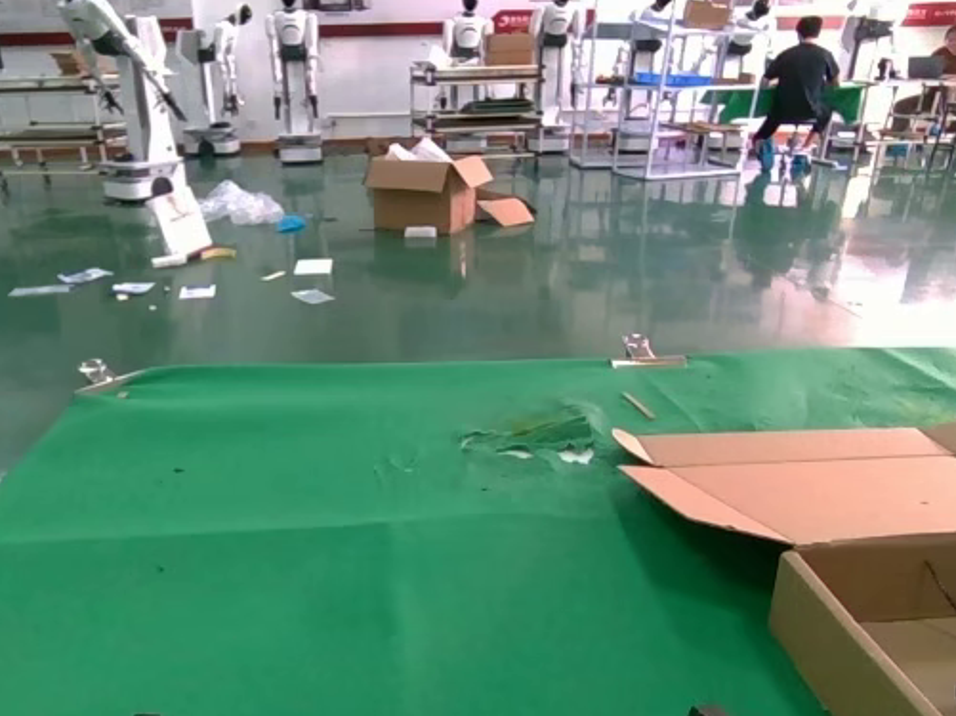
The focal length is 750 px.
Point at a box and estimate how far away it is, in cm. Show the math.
Pixel: (415, 191)
Endpoints: (373, 195), (474, 195)
Size in pixels = 474 - 373 = 101 px
Physical size ≈ 54.1 cm
Distance from the camera = focal length * physical size / size in pixels = 750 * 54.1 / 101 = 401.7 cm
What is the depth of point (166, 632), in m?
0.45
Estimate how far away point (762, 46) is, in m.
4.73
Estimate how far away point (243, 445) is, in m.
0.65
